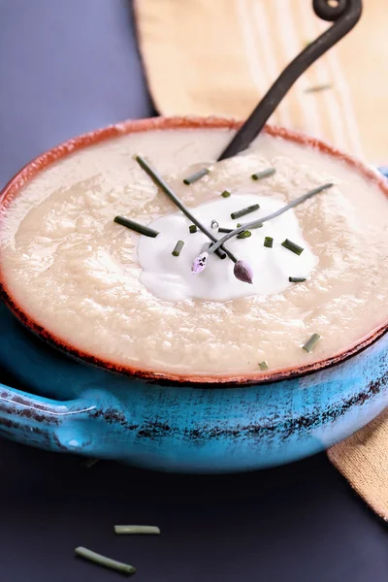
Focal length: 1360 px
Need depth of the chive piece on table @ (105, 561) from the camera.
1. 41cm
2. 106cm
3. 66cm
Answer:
1
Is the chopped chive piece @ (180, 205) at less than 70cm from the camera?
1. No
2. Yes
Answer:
2
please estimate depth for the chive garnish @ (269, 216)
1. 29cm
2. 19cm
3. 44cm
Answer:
3
